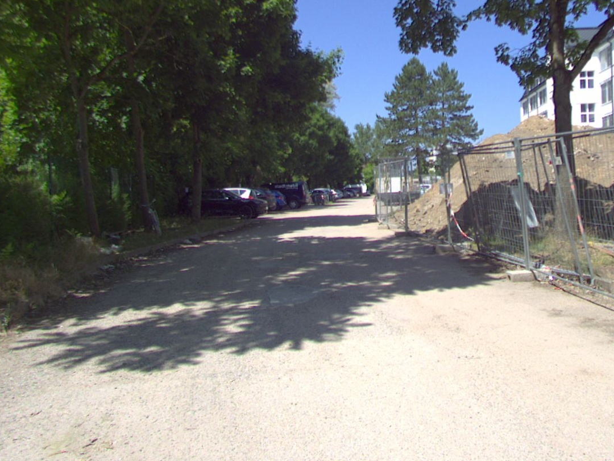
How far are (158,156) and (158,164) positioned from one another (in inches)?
16.6

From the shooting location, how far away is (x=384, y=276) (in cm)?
896

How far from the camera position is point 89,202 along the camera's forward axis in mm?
12423

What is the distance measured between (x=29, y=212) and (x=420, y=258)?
274 inches

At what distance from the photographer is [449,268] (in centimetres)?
929

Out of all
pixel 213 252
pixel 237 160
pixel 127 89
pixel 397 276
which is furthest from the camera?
pixel 237 160

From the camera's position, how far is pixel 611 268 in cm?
731

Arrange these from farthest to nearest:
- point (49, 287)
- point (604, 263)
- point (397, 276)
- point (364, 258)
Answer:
point (364, 258)
point (397, 276)
point (49, 287)
point (604, 263)

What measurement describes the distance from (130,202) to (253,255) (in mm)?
9525

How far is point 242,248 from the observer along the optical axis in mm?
13820

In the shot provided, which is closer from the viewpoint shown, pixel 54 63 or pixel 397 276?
pixel 397 276

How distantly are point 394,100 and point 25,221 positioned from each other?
215 feet

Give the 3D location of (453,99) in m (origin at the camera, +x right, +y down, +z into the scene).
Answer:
(17.96, -15.49, 66.83)

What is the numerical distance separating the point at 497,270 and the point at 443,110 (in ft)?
201

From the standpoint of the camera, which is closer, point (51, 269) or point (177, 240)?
point (51, 269)

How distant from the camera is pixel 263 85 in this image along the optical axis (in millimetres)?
20706

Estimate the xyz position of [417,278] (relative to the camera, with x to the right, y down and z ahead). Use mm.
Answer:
(1697, 712, 8647)

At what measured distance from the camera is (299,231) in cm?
1870

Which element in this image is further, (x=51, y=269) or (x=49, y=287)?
(x=51, y=269)

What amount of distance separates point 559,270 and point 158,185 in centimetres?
2320

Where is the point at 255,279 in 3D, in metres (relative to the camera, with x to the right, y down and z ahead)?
(-0.80, 0.75, 9.41)

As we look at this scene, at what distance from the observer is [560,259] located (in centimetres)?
812

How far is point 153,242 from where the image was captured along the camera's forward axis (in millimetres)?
14544
